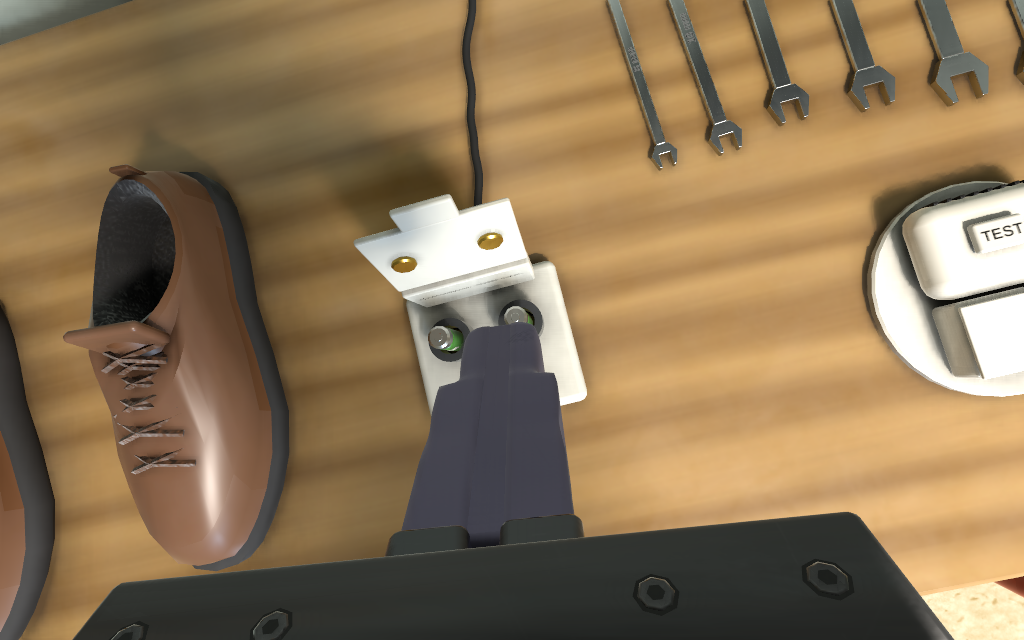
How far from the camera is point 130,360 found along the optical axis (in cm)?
31.1

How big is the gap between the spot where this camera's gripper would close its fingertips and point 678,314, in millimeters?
239

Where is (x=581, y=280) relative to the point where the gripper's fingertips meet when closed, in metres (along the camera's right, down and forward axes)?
(0.051, -0.042, 0.218)

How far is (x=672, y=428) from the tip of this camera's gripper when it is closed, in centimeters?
23.8

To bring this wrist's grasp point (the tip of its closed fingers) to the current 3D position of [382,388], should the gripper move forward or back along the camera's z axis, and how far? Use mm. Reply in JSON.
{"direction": "forward", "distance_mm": 228}

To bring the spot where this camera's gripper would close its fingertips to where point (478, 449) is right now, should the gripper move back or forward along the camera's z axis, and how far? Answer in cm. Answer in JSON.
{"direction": "back", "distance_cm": 5.5}

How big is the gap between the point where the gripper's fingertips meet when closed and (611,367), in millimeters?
223

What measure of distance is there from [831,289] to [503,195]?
0.236m

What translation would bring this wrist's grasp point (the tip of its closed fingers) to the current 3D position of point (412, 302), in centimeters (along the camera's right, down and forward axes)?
(-6.9, -2.6, 21.4)

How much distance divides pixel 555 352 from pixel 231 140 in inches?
12.11

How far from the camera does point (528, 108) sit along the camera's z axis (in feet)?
1.269

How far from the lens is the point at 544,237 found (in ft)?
1.236

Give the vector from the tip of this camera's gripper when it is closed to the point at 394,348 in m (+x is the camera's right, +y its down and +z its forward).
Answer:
(-0.085, 0.007, 0.229)

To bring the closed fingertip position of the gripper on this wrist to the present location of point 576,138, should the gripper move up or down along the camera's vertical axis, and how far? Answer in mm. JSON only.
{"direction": "up", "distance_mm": 147}

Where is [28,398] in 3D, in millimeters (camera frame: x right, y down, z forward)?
(-385, 62, 413)

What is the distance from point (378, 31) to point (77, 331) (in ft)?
0.967

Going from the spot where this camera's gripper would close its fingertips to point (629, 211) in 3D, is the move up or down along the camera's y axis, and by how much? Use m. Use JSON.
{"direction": "up", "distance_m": 0.091}

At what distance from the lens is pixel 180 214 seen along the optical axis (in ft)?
1.119

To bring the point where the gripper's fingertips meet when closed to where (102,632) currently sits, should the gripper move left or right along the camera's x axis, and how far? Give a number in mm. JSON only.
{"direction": "left", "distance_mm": 48}

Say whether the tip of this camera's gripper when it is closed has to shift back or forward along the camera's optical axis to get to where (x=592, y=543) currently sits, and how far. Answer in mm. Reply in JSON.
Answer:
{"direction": "back", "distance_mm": 90}
